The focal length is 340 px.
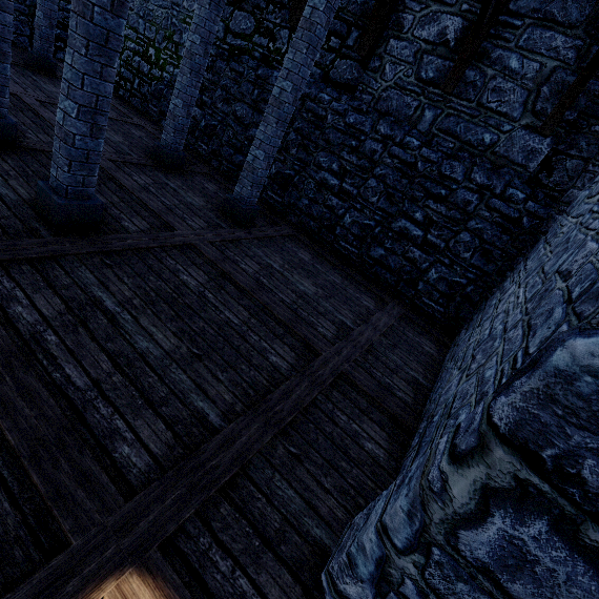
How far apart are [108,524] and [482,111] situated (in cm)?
800

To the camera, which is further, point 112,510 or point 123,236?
point 123,236

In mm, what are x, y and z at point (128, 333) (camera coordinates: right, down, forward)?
(-1646, 324, 3219)

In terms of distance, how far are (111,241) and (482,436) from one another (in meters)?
4.44

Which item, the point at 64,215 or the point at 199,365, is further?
the point at 64,215

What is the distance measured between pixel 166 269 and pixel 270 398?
2.23 meters

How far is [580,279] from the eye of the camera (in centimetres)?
254

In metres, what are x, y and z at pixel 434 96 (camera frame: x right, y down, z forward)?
(2.72, -4.11, 6.68)

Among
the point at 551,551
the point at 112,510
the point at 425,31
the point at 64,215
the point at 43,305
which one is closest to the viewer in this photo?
the point at 551,551

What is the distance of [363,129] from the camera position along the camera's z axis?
7.21 metres

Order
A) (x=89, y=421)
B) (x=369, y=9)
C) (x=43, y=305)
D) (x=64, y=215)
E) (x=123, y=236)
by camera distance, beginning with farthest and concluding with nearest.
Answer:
1. (x=369, y=9)
2. (x=123, y=236)
3. (x=64, y=215)
4. (x=43, y=305)
5. (x=89, y=421)

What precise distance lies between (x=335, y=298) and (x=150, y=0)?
11.4m

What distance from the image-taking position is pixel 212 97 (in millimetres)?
9350

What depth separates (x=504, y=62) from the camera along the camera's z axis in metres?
6.01

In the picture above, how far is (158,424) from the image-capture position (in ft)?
8.67

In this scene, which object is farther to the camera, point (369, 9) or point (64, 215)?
point (369, 9)

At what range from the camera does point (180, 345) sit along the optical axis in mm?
3403

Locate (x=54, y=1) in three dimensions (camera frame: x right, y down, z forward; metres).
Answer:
(-6.74, -8.18, 8.77)

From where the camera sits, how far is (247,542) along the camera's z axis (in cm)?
228

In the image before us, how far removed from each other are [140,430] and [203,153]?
8758 mm

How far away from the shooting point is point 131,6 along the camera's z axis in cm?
1044

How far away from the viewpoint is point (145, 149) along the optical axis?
7938 millimetres

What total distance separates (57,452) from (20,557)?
1.78ft
